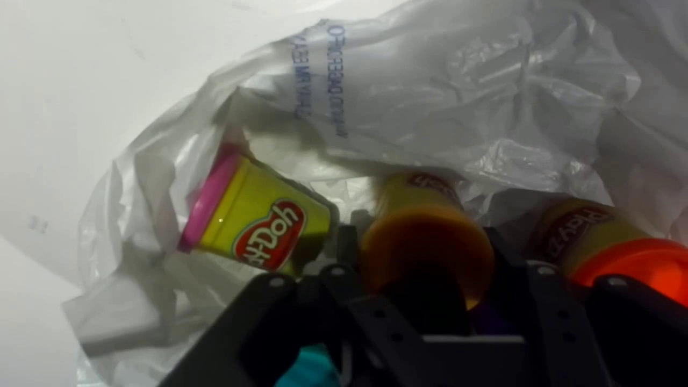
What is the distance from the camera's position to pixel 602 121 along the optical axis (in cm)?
15.5

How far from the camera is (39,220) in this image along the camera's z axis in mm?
212

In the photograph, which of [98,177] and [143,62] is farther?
[98,177]

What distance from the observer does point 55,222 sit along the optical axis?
0.698 feet

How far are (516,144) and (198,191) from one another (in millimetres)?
128

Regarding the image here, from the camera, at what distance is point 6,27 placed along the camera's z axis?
16.8cm

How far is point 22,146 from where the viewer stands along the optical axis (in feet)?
0.633

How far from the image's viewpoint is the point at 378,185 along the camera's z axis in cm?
18.9

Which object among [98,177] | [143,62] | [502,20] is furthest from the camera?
[98,177]

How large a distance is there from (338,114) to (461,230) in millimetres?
63

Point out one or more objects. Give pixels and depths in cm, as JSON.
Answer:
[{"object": "red-lidded tub", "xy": [602, 244], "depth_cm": 15.4}, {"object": "pink-lidded tub", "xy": [255, 217], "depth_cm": 15.7}, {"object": "orange-topped tub", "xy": [419, 217], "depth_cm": 13.9}, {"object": "plastic bag", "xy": [414, 91], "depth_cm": 14.7}]

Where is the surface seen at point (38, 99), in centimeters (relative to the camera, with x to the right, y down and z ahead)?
(-14.2, -4.5, 18.2)

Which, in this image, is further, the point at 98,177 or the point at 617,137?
the point at 98,177

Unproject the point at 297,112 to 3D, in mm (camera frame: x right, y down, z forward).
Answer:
(-19, -33, 153)

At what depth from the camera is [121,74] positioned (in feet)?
0.573

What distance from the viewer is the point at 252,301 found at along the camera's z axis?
10.8 centimetres

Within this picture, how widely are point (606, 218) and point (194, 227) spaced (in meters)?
0.168

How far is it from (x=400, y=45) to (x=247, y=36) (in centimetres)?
6.6
